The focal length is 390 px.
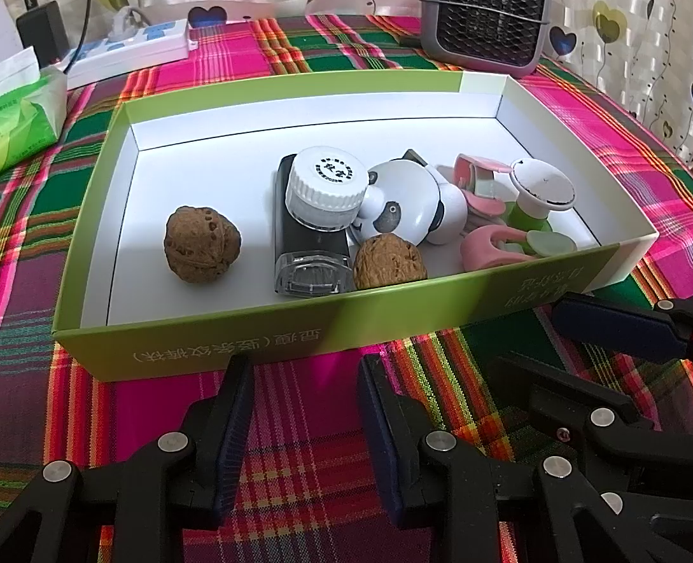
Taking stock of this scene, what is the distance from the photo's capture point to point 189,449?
75 mm

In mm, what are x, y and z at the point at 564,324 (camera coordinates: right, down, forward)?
(90, 18, 143)

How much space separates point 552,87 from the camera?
318mm

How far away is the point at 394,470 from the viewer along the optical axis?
0.076 meters

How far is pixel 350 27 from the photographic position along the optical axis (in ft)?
1.241

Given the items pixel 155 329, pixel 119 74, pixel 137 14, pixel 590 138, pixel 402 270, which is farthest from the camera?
pixel 137 14

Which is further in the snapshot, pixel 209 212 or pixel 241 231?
pixel 241 231

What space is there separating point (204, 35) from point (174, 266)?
0.356m

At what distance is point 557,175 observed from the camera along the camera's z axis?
156 millimetres

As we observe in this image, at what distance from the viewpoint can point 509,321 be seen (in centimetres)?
14.7

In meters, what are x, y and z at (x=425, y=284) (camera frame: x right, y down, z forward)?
(0.023, 0.001, 0.112)

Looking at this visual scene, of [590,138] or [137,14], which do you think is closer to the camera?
[590,138]

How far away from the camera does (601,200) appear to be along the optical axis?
6.74 inches

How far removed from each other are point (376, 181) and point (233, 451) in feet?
0.377

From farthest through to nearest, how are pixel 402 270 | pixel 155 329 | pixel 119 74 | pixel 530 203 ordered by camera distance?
pixel 119 74 → pixel 530 203 → pixel 402 270 → pixel 155 329

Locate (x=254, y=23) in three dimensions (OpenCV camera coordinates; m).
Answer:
(-0.099, -0.299, 0.374)

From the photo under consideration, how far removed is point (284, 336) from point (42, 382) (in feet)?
0.324

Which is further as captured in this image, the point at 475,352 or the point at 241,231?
the point at 241,231

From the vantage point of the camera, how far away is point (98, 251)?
13.1 centimetres

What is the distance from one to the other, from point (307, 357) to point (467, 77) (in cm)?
19.7

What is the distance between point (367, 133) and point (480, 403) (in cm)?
16.0

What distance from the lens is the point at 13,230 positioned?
15.7 centimetres

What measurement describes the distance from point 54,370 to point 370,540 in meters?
0.127
